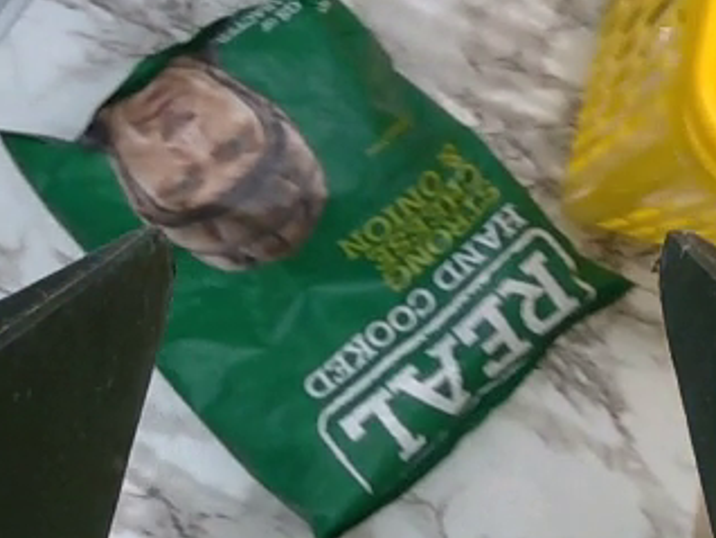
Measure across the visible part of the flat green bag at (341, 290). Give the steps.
Real size ~ 21.7 cm
Opposite edges: (133, 71), (472, 429)
Size in pixels = sqrt((472 - 133)**2 + (429 - 71)**2) = 493 px
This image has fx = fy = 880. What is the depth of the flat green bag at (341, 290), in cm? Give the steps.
Depth = focal length * real size / size in pixels = 880 * 21.7 / 493 = 38.7 cm
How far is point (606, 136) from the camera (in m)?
0.379
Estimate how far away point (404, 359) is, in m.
0.388
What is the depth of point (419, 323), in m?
0.397
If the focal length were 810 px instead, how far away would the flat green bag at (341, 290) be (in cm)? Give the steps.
Depth = focal length * real size / size in pixels = 810 * 21.7 / 493 = 35.7 cm
